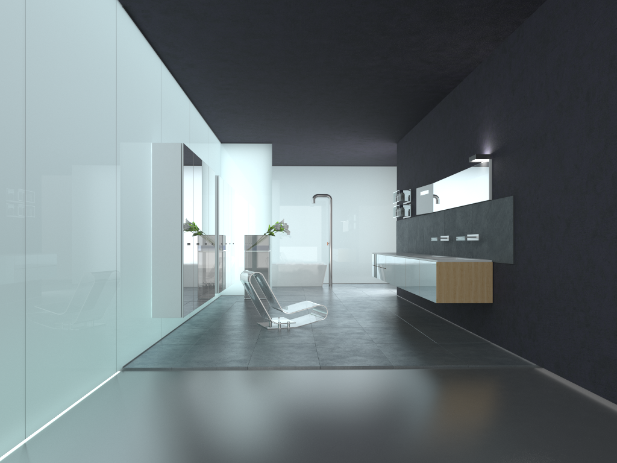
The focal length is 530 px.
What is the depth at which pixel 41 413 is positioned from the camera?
3790 millimetres

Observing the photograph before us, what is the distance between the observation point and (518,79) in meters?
6.15

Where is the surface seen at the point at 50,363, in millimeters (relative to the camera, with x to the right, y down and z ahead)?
(-1901, 886, 3942)

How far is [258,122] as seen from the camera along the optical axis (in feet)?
36.0

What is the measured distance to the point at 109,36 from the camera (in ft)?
17.1

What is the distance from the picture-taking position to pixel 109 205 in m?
5.20

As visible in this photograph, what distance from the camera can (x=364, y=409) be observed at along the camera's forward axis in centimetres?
425

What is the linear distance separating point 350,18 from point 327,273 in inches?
463

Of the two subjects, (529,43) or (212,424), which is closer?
(212,424)

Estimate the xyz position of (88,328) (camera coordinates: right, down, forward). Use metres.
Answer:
(-1.92, 0.75, 4.67)

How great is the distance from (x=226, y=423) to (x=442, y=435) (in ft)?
5.07

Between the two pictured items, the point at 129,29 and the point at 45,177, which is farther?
the point at 129,29

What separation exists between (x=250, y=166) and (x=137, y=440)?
10193 mm

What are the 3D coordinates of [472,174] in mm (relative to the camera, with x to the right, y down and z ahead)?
(2337, -976, 7605)

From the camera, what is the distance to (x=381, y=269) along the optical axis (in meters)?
11.1

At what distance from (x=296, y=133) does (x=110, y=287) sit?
7.66m

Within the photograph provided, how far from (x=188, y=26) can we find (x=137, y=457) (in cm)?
476

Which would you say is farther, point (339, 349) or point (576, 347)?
point (339, 349)

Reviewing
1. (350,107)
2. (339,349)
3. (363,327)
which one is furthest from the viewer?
(350,107)

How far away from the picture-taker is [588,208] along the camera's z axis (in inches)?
184

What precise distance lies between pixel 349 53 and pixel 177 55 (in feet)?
7.46

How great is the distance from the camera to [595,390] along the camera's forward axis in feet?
15.1

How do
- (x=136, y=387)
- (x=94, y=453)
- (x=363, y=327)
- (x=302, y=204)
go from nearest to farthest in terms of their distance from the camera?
(x=94, y=453), (x=136, y=387), (x=363, y=327), (x=302, y=204)
